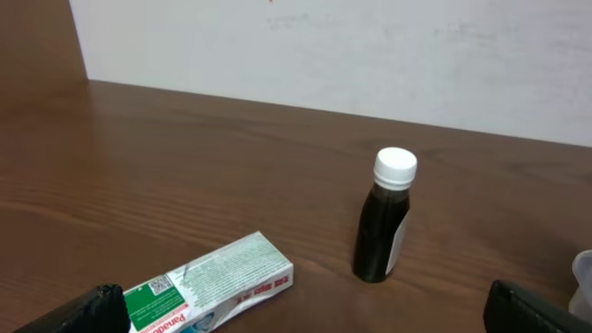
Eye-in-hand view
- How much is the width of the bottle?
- About 0.033m across.
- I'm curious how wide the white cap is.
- Just about 0.029m.
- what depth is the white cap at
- The white cap sits about 0.272m away.
